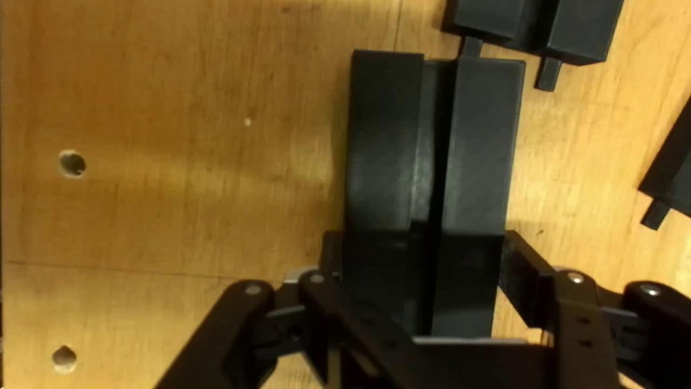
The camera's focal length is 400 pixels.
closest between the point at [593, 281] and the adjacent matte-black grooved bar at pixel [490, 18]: The point at [593, 281]
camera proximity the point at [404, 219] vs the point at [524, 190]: The point at [404, 219]
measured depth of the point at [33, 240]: 0.155 meters
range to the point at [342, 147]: 0.162 meters
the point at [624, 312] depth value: 0.114 meters
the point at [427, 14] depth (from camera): 0.157 meters
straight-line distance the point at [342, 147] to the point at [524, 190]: 0.083 meters
